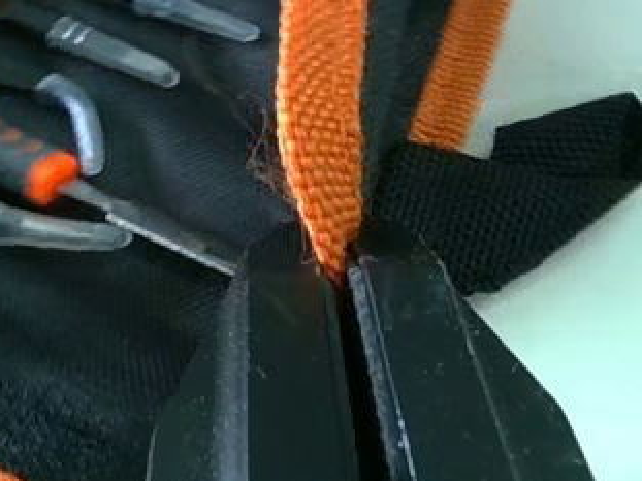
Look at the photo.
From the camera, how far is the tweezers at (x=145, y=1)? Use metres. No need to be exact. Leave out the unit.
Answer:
0.15
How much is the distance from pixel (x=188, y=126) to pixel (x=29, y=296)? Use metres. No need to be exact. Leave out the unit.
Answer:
0.04
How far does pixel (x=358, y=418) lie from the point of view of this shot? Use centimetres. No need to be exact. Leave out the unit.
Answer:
7
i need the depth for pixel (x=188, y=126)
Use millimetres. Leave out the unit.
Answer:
135
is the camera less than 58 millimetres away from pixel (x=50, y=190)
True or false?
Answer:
False
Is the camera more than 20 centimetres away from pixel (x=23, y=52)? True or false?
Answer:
False
